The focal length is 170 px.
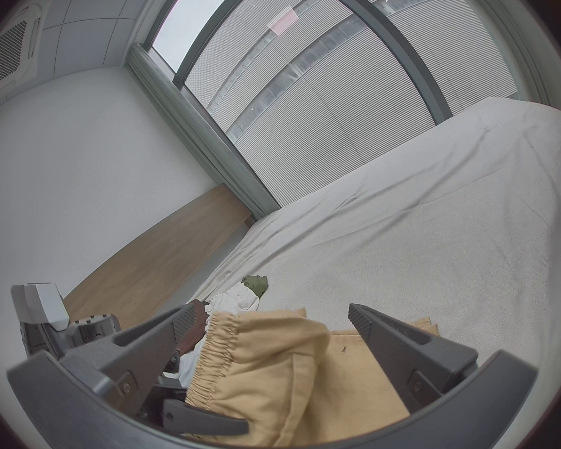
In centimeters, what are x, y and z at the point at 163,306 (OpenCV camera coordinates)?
(-65.3, 46.7, 74.7)

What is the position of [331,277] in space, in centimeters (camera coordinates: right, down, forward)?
(11.6, 12.0, 36.0)

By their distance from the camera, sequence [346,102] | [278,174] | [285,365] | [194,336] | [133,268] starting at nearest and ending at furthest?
[285,365] → [194,336] → [133,268] → [346,102] → [278,174]

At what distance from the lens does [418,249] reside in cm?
25.4

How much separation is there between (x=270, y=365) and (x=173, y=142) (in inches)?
66.80

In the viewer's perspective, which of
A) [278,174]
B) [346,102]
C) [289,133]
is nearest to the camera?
[346,102]

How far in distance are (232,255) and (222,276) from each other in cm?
25.6

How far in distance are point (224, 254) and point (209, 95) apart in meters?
1.36

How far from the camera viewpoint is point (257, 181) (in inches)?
52.36

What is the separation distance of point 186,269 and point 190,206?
0.46 metres

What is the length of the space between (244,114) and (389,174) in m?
1.13

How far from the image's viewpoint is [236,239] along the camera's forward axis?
4.276 feet

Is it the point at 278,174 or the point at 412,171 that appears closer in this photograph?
the point at 412,171

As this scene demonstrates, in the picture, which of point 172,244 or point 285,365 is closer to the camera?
point 285,365

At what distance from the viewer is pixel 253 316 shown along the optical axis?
5.15 inches

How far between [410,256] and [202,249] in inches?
43.61

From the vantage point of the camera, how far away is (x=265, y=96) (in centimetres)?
101.5

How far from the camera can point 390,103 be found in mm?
764

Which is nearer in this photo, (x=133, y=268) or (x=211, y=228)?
(x=133, y=268)

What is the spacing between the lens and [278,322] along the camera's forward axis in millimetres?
132

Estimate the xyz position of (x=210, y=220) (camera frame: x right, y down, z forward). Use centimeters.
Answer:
(-52.6, -3.3, 118.7)

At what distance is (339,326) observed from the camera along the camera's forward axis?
247 millimetres

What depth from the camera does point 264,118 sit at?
1111 millimetres
